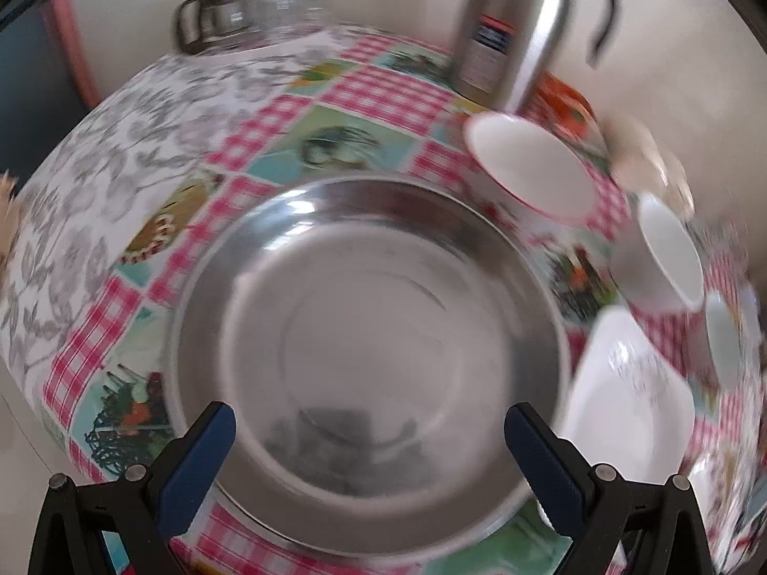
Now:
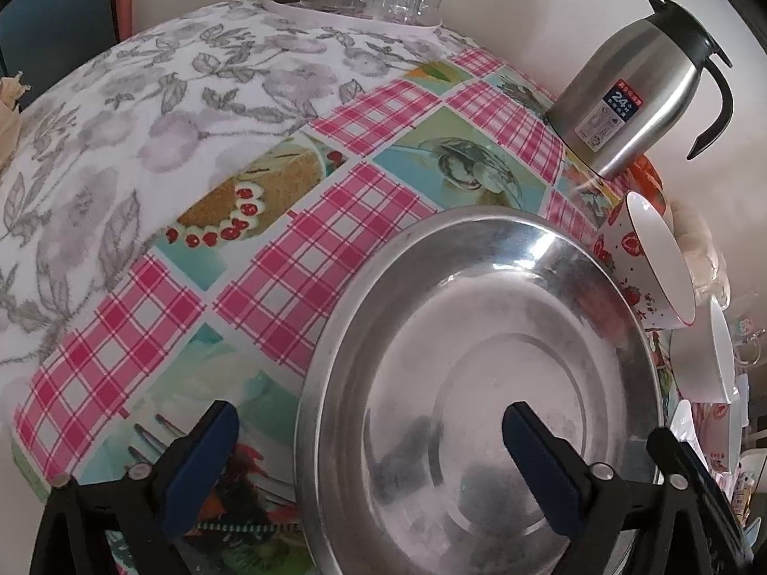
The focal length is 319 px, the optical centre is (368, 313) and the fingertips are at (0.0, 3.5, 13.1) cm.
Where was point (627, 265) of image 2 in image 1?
[476, 184]
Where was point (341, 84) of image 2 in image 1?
[232, 117]
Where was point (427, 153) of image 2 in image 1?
[291, 150]
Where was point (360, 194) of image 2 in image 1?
[233, 199]
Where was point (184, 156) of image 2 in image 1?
[127, 207]
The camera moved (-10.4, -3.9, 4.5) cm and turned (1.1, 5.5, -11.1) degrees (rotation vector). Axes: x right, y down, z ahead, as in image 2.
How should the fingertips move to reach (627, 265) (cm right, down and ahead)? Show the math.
In image 1: (476, 184)
Lens distortion: too large to triangulate
Estimated depth ≈ 15.9 cm
Right of the camera ≈ 17.3 cm
Down from the camera ≈ -3.2 cm
From the fingertips = (right, down, depth) - fingertips = (17.3, -3.2, 15.9) - (0.0, 3.5, 13.1) = (17.3, -6.7, 2.8) cm
If I closed now, would that point be between the fingertips? no
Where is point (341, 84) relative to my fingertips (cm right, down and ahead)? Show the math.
In image 1: (232, 117)
Lens distortion: too large to triangulate
Estimated depth ≈ 20.8 cm
Right of the camera ≈ -2.1 cm
Down from the camera ≈ -18.4 cm
From the fingertips = (right, down, depth) - fingertips = (-2.1, -18.4, 20.8) - (0.0, 3.5, 13.1) = (-2.1, -21.9, 7.7) cm
If I closed now, would that point be between the fingertips? no
